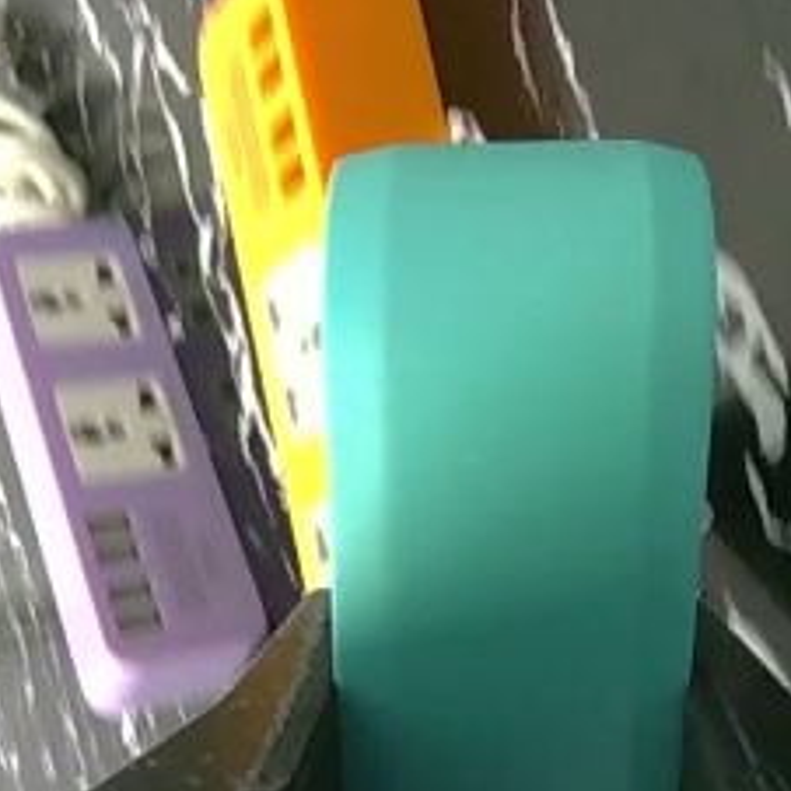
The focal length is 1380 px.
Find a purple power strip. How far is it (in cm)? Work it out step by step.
Location: (152, 582)
Edge pixels: (25, 489), (200, 437)
Size in pixels = √((200 − 25)² + (489 − 437)²) = 183 px
Actual size ≈ 5.3 cm
Distance = focal length × actual size ÷ size in pixels = 1380 × 5.3 ÷ 183 = 40.0 cm
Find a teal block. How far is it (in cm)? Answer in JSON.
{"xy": [519, 344], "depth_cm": 10.3}
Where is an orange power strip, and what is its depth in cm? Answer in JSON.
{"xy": [316, 40], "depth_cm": 26.6}
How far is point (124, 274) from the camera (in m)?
0.45
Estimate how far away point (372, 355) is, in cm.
10.4
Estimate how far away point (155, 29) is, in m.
0.41
